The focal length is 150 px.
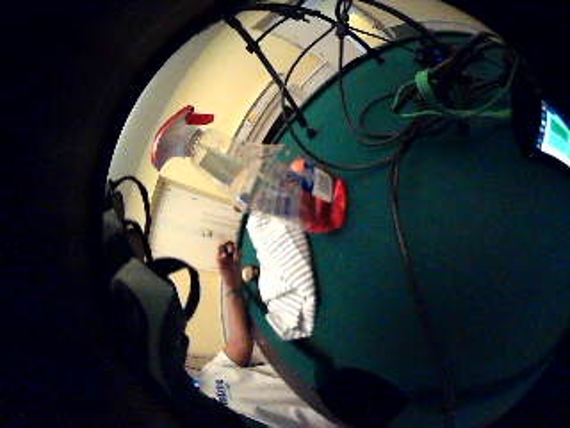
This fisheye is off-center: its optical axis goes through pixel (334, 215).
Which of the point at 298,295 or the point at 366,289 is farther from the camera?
the point at 298,295

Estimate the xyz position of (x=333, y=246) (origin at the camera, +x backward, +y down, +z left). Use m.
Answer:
(-0.221, 0.048, 0.001)

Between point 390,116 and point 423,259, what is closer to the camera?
point 423,259

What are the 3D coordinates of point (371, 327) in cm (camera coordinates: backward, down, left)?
(-13.6, 13.2, -4.4)

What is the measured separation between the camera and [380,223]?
17.6 cm

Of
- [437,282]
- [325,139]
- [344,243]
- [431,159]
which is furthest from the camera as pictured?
[325,139]

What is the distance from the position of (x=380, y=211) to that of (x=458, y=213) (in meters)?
0.097

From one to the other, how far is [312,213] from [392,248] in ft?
0.348

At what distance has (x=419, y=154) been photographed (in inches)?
6.39

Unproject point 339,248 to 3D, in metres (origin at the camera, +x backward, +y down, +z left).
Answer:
(-0.213, 0.049, -0.007)

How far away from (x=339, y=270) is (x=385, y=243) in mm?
79

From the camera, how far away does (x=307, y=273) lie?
0.217 meters

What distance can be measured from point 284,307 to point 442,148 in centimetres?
34.7

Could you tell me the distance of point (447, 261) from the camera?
10.6cm

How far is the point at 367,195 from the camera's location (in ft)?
0.671

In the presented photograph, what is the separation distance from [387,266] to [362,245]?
0.045 m

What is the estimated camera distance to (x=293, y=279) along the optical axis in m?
0.212

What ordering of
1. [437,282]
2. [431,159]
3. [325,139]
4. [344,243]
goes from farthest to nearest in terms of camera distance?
[325,139] → [344,243] → [431,159] → [437,282]

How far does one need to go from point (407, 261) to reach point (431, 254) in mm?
43

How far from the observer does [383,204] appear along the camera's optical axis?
18.1 centimetres

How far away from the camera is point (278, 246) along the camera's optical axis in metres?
0.245

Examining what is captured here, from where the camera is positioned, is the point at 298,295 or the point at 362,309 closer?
the point at 362,309

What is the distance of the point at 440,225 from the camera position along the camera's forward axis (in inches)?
4.82
